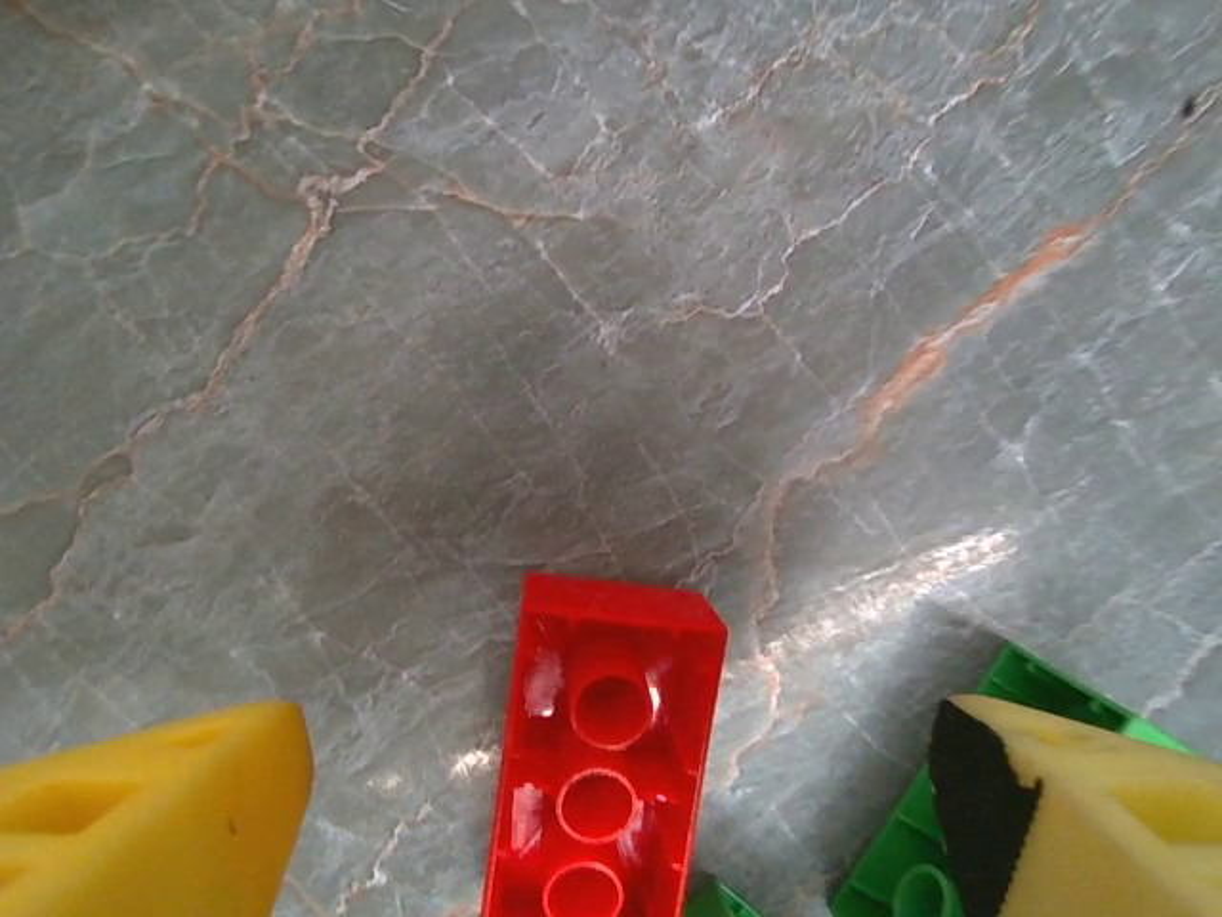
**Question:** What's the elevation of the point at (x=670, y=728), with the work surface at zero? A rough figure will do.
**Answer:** It's 18 millimetres up.

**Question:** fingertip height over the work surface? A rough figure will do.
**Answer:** The tips are 43 millimetres up.

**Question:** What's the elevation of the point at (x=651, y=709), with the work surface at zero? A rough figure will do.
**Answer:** It's 20 millimetres up.

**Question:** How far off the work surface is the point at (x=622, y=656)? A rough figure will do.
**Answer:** Its height is 19 millimetres.

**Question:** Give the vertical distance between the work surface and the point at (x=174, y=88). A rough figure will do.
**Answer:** Its height is 0 millimetres.

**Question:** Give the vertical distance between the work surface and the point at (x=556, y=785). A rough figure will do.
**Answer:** It's 19 millimetres up.

